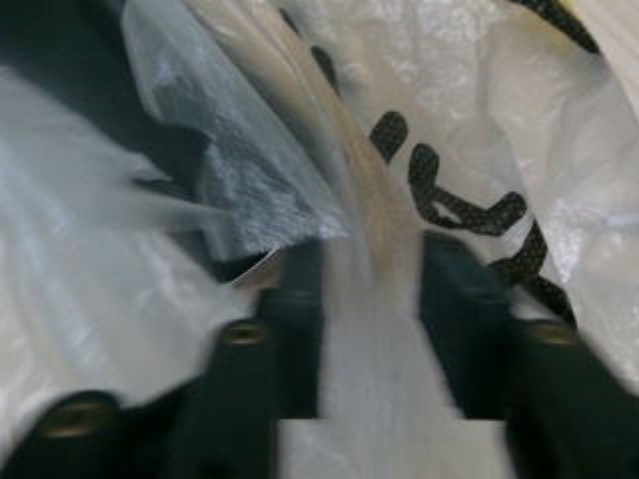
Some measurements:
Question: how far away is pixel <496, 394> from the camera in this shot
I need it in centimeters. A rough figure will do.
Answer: 8 cm

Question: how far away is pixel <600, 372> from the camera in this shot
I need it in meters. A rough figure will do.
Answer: 0.06 m

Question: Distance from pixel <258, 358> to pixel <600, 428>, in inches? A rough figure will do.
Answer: 2 in

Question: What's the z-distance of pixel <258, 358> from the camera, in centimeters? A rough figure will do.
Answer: 7 cm

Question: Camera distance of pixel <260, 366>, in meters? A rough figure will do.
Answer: 0.06 m

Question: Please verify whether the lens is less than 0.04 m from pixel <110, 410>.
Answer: no

